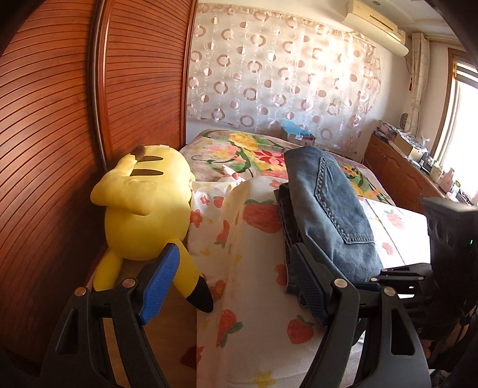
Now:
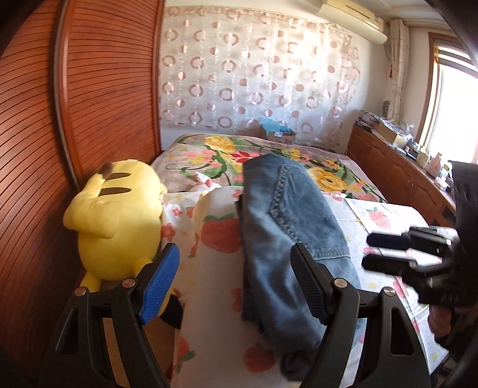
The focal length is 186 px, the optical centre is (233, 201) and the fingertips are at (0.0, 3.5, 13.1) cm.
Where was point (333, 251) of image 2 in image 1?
[363, 237]
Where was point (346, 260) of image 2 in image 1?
[373, 246]
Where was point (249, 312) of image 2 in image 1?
[294, 286]
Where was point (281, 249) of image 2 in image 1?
[327, 230]
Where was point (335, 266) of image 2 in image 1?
[364, 250]
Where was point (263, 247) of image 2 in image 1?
[313, 227]
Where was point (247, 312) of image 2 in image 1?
[292, 286]
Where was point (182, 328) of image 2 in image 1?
[223, 304]
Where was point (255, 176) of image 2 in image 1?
[299, 164]
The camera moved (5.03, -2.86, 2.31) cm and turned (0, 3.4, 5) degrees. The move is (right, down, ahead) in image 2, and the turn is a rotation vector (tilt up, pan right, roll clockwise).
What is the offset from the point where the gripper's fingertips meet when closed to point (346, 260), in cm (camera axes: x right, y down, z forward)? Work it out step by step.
Match in image 1: (373, 246)
Lens distortion: too large to triangulate
Depth by eye: about 18.3 cm
Right of the camera: about 13.4 cm
Down from the camera: about 7.0 cm
Offset = (right, down, depth) - fingertips = (13.4, 7.0, 18.3) - (0.0, 3.5, 13.1) = (13.4, 3.5, 5.2) cm
Would the fingertips close on that exact spot? no
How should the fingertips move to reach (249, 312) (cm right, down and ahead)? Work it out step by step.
Match in image 1: (294, 286)
Lens distortion: too large to triangulate
Depth by eye: about 17.8 cm
Right of the camera: about 1.7 cm
Down from the camera: about 12.3 cm
Offset = (right, down, depth) - fingertips = (1.7, 12.3, 17.8) - (0.0, 3.5, 13.1) = (1.7, 8.8, 4.7) cm
Would the fingertips close on that exact spot? no
